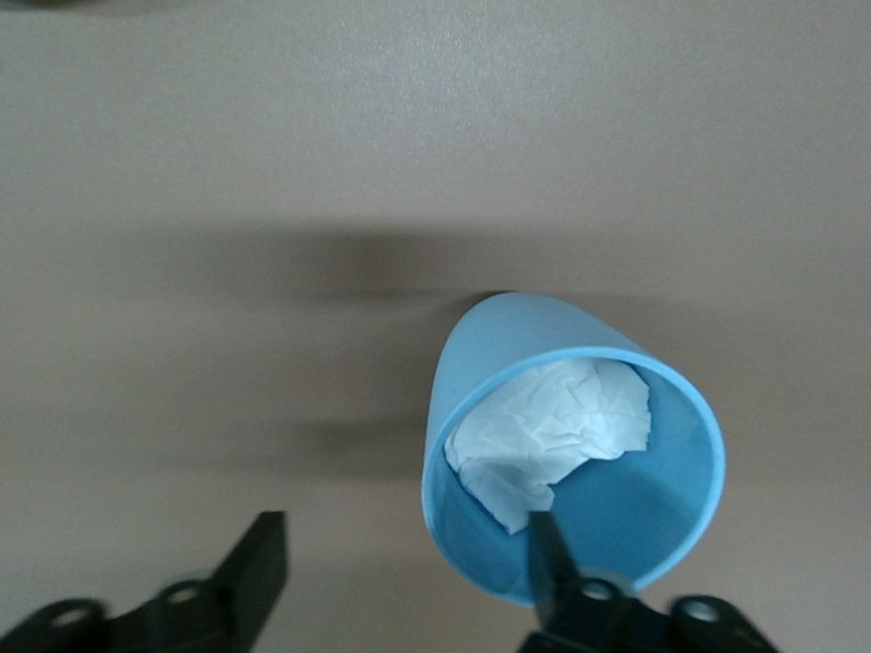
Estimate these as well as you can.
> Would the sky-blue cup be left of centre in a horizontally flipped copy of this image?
Yes
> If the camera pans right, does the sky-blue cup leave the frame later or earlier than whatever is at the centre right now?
Later
